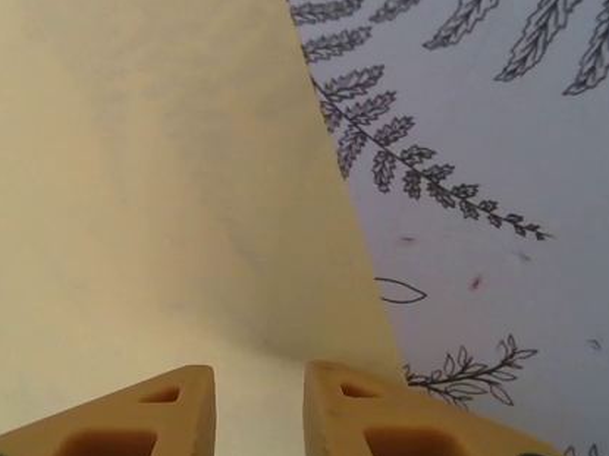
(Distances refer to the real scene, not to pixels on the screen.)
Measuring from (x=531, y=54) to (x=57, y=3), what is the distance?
7.7 cm

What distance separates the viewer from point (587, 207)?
0.075 metres

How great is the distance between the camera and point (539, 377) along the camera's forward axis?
86 millimetres

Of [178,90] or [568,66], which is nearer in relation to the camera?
[568,66]

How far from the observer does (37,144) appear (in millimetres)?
108

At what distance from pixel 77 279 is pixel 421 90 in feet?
0.259

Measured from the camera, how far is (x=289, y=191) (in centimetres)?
9.0

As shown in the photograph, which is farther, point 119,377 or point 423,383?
point 119,377

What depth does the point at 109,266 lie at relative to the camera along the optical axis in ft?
0.365

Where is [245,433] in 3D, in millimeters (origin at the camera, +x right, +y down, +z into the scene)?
(-11, 39, 112)

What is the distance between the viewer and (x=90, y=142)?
4.05 inches

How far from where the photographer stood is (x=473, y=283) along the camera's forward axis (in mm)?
84

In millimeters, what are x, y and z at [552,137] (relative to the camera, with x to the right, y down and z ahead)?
(31, -11, 74)

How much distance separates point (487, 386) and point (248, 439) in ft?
0.155

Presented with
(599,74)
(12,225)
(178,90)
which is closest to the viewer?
(599,74)

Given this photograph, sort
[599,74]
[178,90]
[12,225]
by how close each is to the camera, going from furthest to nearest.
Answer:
[12,225] > [178,90] > [599,74]

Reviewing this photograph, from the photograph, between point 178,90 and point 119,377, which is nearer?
point 178,90

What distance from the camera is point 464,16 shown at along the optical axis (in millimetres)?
72

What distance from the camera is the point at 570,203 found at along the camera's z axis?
0.076 m

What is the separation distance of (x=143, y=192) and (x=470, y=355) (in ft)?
0.197

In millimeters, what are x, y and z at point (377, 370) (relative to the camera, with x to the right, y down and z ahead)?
(11, 23, 96)
